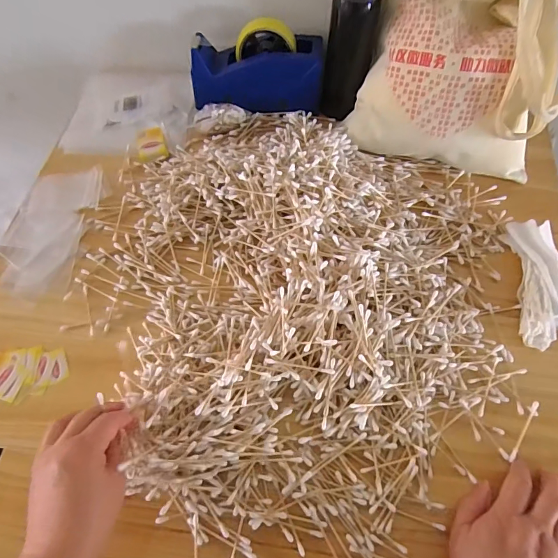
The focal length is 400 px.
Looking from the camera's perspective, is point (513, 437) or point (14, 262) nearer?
point (513, 437)

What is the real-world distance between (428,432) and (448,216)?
0.289 meters

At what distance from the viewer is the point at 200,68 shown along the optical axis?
605 millimetres

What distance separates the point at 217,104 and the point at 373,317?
1.317ft

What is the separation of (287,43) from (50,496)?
615mm

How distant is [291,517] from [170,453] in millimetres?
134

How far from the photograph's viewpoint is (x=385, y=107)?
0.557 meters

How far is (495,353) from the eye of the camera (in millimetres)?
466

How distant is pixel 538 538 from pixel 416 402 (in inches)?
5.79

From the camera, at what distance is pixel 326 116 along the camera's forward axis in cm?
65.2

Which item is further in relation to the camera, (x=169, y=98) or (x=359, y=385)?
(x=169, y=98)

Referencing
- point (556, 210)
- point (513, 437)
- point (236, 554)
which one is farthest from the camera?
point (556, 210)

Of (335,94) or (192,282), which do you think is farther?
(335,94)

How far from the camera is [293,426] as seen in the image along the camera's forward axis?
16.96 inches

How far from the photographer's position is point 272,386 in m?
0.430

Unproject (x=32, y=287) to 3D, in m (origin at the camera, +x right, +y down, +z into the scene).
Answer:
(-0.328, 0.011, 0.530)

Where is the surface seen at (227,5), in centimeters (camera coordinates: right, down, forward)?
(-8.2, -43.3, 63.1)

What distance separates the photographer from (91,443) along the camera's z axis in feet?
1.122

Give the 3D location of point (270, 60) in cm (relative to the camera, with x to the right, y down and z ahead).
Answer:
(-1.2, -32.8, 59.8)

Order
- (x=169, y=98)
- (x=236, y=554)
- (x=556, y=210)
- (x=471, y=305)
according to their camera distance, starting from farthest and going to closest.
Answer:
(x=169, y=98) → (x=556, y=210) → (x=471, y=305) → (x=236, y=554)

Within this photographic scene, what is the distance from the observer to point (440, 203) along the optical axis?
55.8 cm

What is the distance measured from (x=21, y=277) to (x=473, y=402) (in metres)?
0.582

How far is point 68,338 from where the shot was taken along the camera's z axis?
0.484 metres
